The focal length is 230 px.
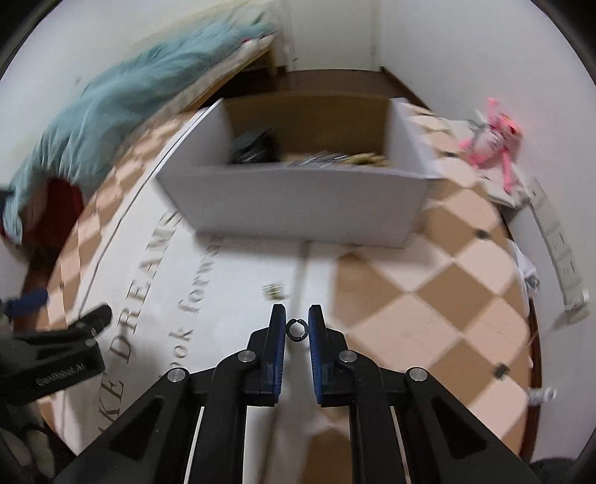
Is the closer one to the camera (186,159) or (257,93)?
(186,159)

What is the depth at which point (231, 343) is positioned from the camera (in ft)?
0.439

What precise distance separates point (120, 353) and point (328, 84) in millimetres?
1982

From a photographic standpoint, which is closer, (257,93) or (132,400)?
(132,400)

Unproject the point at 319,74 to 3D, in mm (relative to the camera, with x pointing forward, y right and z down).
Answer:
(1635, 221, -1649)

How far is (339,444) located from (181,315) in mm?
136

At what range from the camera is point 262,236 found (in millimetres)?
174

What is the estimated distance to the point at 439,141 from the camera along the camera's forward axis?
22.6 centimetres

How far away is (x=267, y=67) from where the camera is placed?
1664 mm

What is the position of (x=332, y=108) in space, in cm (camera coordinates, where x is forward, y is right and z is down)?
(18.1, 3.4, -13.5)

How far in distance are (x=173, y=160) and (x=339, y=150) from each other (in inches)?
6.34

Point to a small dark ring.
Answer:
(297,328)

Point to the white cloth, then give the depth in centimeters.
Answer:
(224, 298), 15.1 centimeters

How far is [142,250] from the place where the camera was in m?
0.183

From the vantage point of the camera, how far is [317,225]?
15.4cm

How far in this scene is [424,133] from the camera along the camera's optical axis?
9.30 inches

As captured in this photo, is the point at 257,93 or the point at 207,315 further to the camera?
the point at 257,93

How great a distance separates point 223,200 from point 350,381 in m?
0.128

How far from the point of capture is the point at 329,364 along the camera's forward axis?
0.073 m
